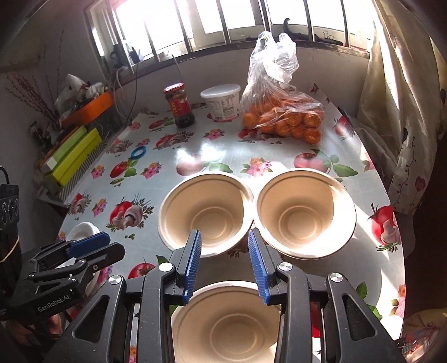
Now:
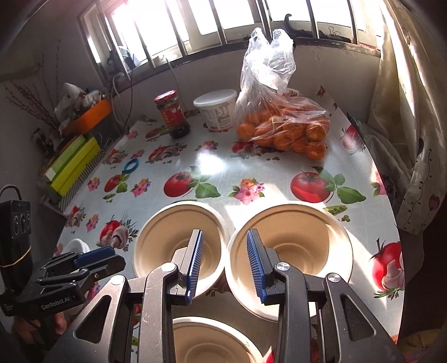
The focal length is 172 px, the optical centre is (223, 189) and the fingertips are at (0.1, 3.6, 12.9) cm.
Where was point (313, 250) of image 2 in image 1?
[320, 210]
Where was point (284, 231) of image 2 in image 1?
[293, 195]
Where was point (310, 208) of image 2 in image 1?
[315, 173]
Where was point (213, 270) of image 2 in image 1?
[236, 232]
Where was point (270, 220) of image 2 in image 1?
[281, 185]
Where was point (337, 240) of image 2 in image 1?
[340, 198]
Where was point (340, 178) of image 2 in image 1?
[335, 157]
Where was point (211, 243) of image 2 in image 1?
[231, 209]
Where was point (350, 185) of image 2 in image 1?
[344, 163]
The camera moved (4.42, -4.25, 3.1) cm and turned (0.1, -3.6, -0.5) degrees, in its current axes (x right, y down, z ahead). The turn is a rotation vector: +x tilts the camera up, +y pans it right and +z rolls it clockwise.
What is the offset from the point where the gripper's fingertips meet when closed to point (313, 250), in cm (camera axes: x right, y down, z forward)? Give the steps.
Same point in image 1: (320, 210)
Lens distortion: too large to triangulate
Depth by eye ~ 17.9 cm
Right of the camera ~ 10.9 cm
Down from the camera ~ 7.3 cm
From the fingertips = (right, down, depth) - fingertips = (10.9, 7.3, 17.9) - (0.1, 3.6, 12.9) = (10.8, 3.7, 5.0) cm
Would the fingertips close on that exact spot? no
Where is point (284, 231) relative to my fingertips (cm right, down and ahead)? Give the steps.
Same point in image 1: (293, 195)
Lens distortion: too large to triangulate
Depth by eye ~ 19.8 cm
Right of the camera ~ 7.5 cm
Down from the camera ~ 5.2 cm
From the fingertips = (right, down, depth) - fingertips = (7.5, 5.2, 19.8) - (0.1, 3.6, 12.9) = (7.4, 1.6, 6.9) cm
Would the fingertips close on that exact spot? no
